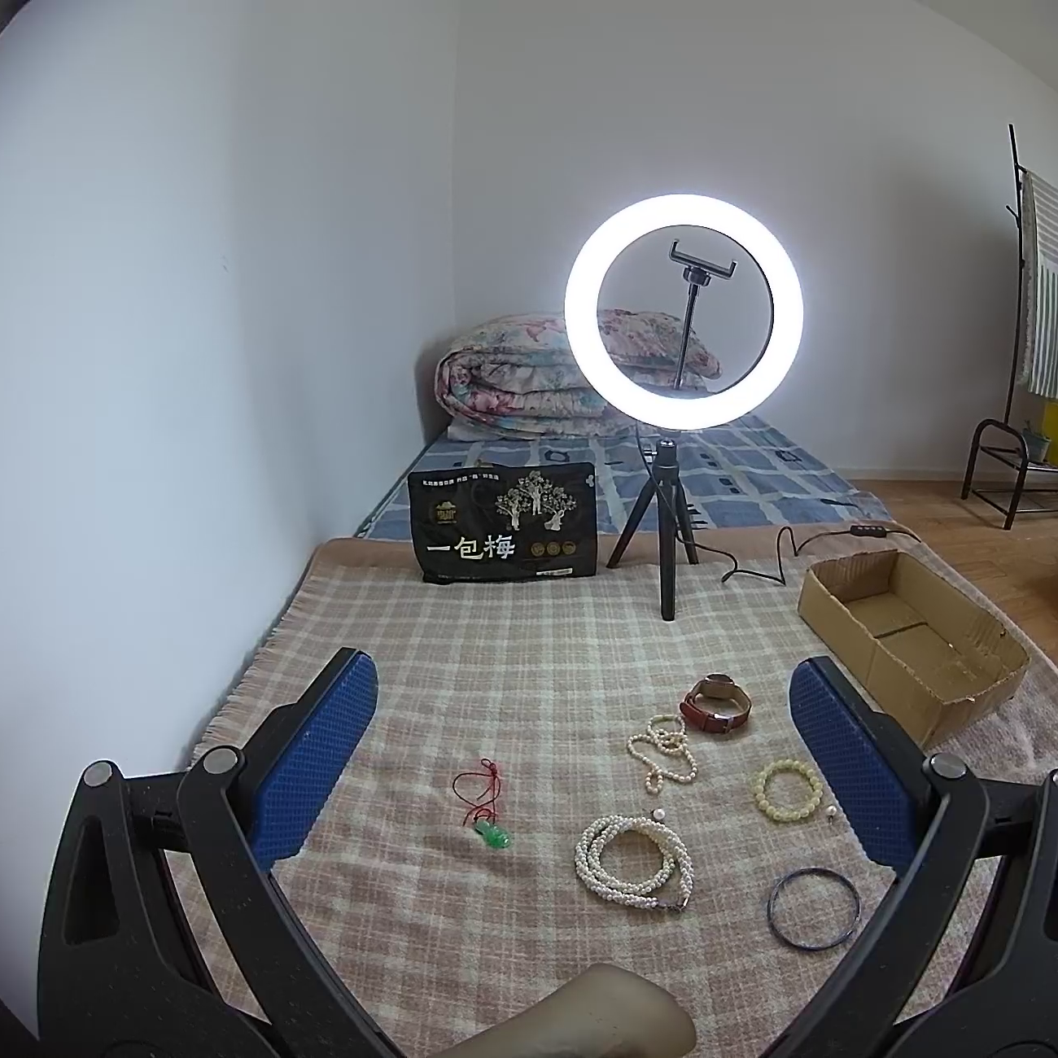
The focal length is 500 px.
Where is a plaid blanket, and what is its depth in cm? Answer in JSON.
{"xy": [448, 934], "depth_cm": 22.9}
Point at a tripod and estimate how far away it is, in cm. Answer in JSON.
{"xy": [665, 487], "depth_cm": 57.5}
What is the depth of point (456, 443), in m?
1.28
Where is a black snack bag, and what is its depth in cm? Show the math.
Position in the image: (479, 523)
Opposite edges: (411, 526), (595, 519)
Size in the image = sqrt((595 - 411)^2 + (526 - 519)^2) = 184 px
Actual size: about 23.3 cm
Distance = focal length * actual size / size in the image = 500 * 23.3 / 184 = 63.3 cm
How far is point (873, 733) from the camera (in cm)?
7.4
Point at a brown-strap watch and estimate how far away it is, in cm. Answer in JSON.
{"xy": [714, 684], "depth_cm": 43.5}
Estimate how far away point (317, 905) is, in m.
0.23
